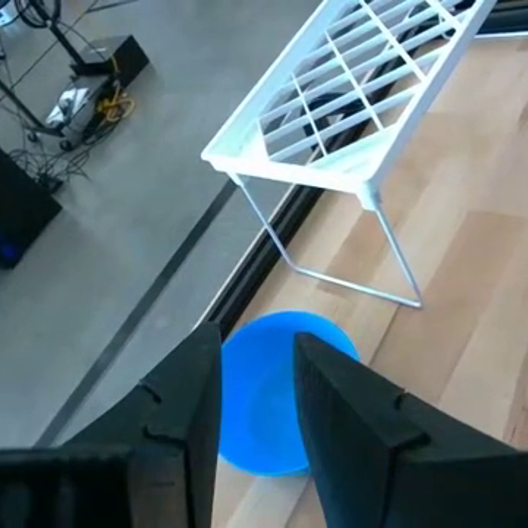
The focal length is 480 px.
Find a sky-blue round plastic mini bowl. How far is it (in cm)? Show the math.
Location: (260, 433)
Opposite edges: (238, 467), (307, 313)
Size in the image = √((307 - 238)² + (467 - 313)²) = 169 px
Actual size ≈ 11.8 cm
Depth = focal length × actual size / size in the image = 480 × 11.8 / 169 = 33.5 cm
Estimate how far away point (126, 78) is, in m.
3.179
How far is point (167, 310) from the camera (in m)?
1.727
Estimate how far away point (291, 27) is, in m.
2.550
